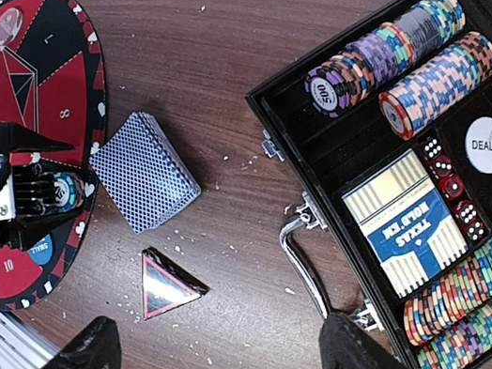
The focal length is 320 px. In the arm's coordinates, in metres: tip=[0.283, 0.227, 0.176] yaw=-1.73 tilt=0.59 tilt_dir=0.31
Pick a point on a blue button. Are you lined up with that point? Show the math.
Blue button: at (42, 253)
Spot straight below the gripper: (278, 252)
Error right in the image ≈ -0.257 m
Error up in the image ≈ -0.017 m
Image right, in the arm's axes = (cos(yaw), sin(yaw)) = (cos(-1.73), sin(-1.73)) = (-0.159, -0.987)
Image up, in the arm's axes = (-sin(yaw), cos(yaw)) = (0.987, -0.159)
Move = error right · image right + error up · image up = -0.257 · (-0.159, -0.987) + (-0.017) · (0.987, -0.159) = (0.024, 0.256) m
New position = tip + move = (0.283, 0.227) + (0.024, 0.256) = (0.307, 0.483) m
Length of the move = √(0.024² + 0.256²) = 0.257 m
Lined up (within 0.02 m)? 0.257 ≥ 0.02, so no
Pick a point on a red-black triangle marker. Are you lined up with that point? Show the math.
Red-black triangle marker: at (169, 287)
Spot straight below the gripper: (278, 252)
Error right in the image ≈ -0.094 m
Error up in the image ≈ -0.033 m
Image right, in the arm's axes = (cos(yaw), sin(yaw)) = (cos(-1.73), sin(-1.73)) = (-0.159, -0.987)
Image up, in the arm's axes = (-sin(yaw), cos(yaw)) = (0.987, -0.159)
Move = error right · image right + error up · image up = -0.094 · (-0.159, -0.987) + (-0.033) · (0.987, -0.159) = (-0.018, 0.098) m
New position = tip + move = (0.283, 0.227) + (-0.018, 0.098) = (0.265, 0.325) m
Length of the move = √((-0.018)² + 0.098²) = 0.100 m
Lined up (within 0.02 m)? 0.100 ≥ 0.02, so no
